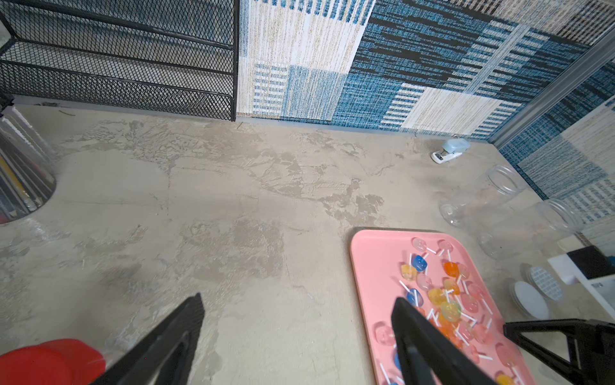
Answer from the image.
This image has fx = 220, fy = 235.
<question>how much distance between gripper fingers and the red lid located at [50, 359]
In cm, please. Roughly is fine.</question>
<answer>about 17 centimeters</answer>
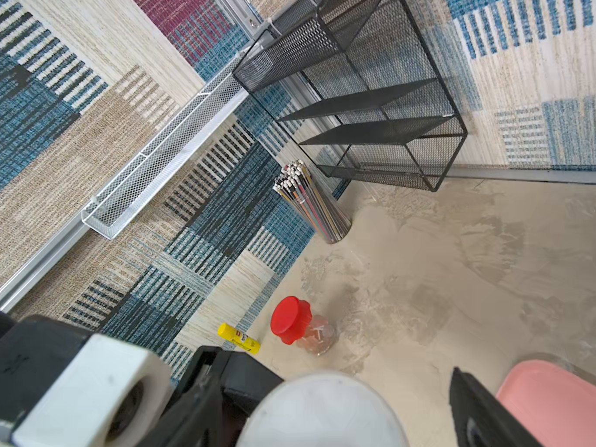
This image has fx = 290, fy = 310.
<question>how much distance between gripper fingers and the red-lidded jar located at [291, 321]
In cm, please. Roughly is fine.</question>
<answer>about 40 centimeters</answer>
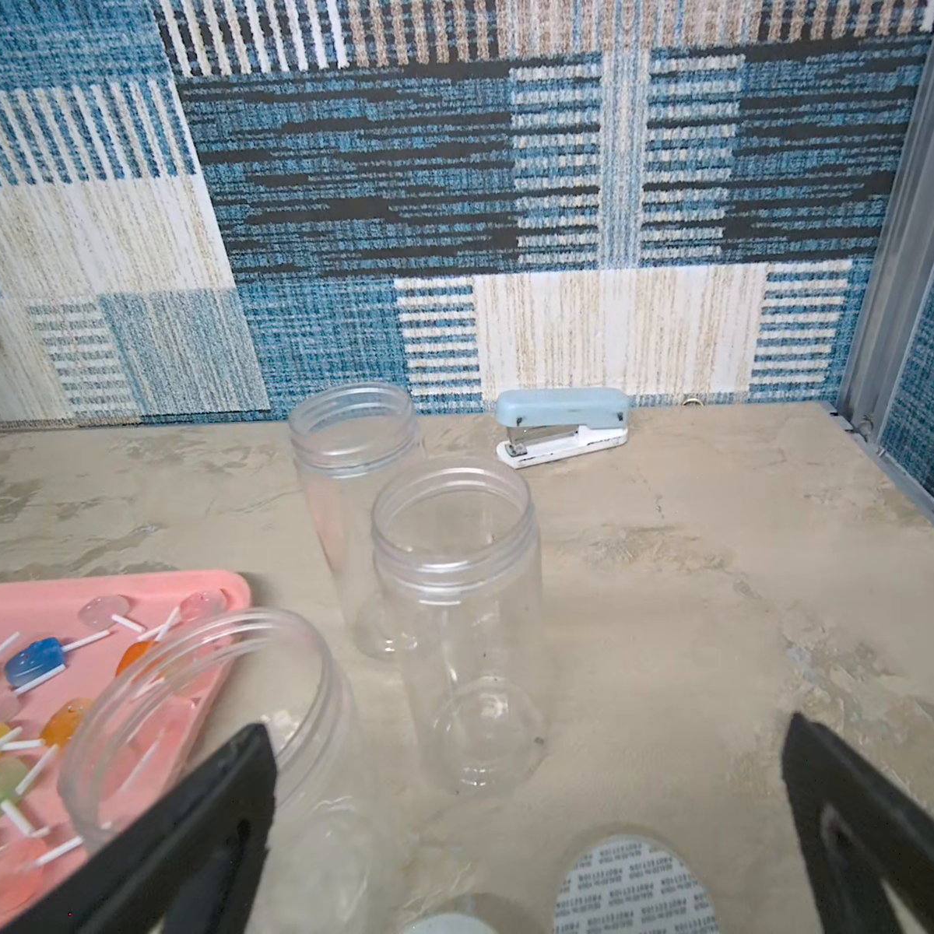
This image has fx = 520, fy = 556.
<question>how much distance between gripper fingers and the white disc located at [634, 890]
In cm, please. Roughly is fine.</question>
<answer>about 12 centimeters</answer>
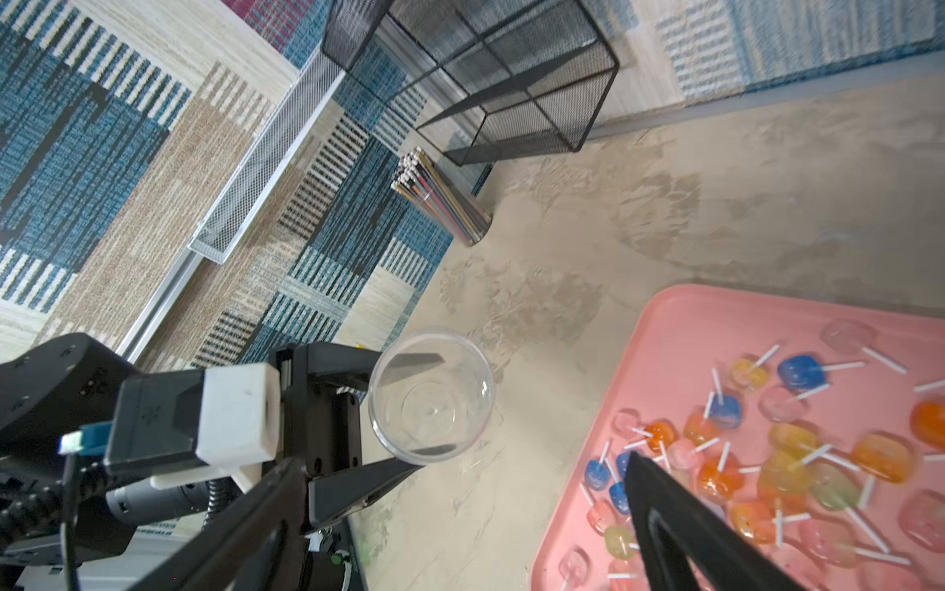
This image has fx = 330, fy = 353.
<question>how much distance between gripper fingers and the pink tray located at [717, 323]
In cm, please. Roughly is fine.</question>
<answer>about 29 centimeters</answer>
